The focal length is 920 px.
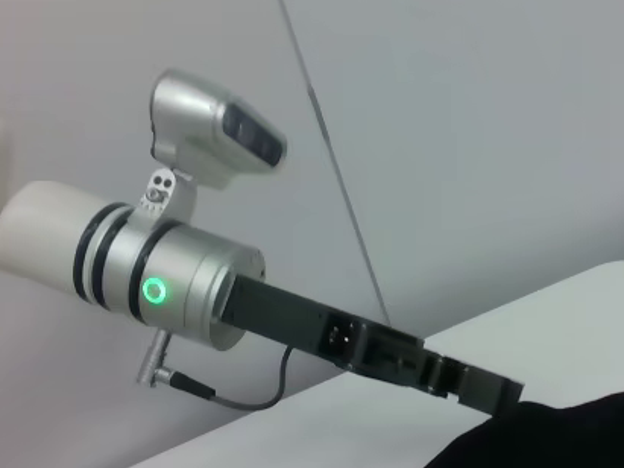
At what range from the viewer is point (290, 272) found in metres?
0.810

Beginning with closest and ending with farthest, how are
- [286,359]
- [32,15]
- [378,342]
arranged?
1. [378,342]
2. [32,15]
3. [286,359]

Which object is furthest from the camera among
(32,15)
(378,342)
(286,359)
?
(286,359)

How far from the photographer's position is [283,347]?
826 mm

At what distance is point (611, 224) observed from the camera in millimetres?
844

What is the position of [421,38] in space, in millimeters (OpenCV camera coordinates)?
(91, -163, 769)

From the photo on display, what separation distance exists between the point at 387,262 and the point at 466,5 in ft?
0.758

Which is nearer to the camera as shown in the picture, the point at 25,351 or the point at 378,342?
the point at 378,342

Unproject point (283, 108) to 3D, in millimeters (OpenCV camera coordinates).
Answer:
(-24, -104, 767)

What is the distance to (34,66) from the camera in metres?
0.726

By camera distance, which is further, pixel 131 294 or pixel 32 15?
pixel 32 15

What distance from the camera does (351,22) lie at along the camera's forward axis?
29.75 inches

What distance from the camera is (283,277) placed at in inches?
31.89

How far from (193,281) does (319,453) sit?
24.2cm

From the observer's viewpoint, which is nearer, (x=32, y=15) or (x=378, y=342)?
(x=378, y=342)

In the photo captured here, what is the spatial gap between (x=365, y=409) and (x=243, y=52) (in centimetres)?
29.9

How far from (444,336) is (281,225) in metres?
0.169

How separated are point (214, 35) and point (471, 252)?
296 millimetres

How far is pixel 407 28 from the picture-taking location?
2.509 feet

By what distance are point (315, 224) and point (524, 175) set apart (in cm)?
19.4

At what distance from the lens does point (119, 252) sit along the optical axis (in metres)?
0.473

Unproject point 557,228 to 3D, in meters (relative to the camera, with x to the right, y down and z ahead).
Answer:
(0.227, -0.005, 0.838)

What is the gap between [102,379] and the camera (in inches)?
31.22
